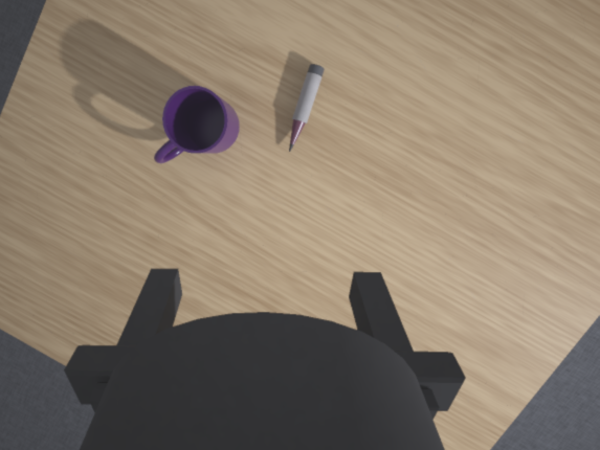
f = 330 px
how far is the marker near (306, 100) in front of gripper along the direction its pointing Something like 0.289 m.
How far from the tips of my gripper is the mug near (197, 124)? Approximately 0.315 m.
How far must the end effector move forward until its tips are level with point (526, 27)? About 0.321 m along the axis.
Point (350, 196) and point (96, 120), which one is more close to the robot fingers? It would be point (350, 196).
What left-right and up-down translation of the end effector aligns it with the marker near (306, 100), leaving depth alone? Approximately 0.044 m to the right and 0.001 m up.
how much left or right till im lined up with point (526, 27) Roughly 0.289 m to the right for point (526, 27).
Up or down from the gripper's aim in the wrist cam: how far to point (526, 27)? Move 0.075 m up.
